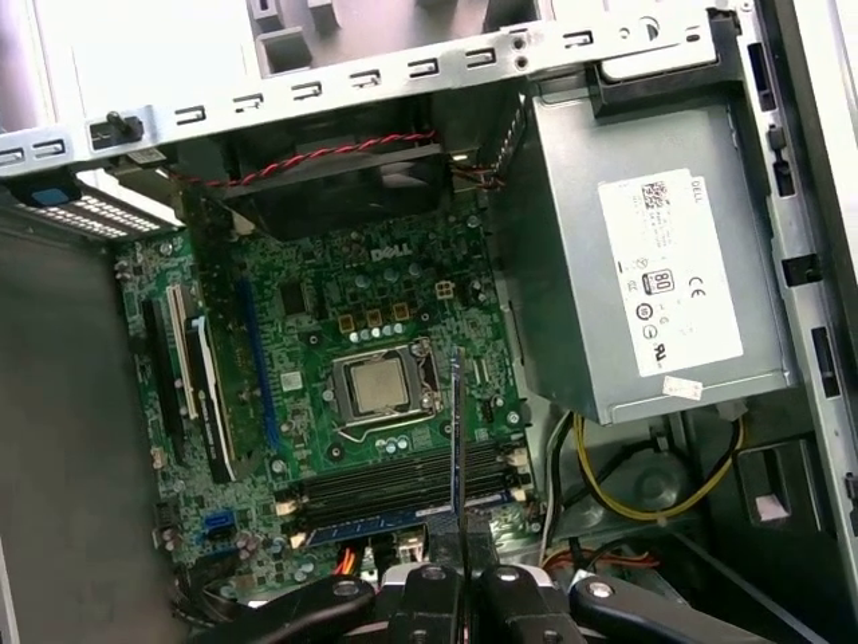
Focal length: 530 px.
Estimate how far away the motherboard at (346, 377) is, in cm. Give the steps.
Physical size ≈ 24.2 cm
Opposite edges: (143, 406), (508, 355)
Size in pixels = √((508 − 143)² + (406 − 355)²) = 369 px
Depth = focal length × physical size / size in pixels = 530 × 24.2 / 369 = 34.8 cm
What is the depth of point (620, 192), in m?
0.211
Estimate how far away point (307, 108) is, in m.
0.196
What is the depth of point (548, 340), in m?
0.270
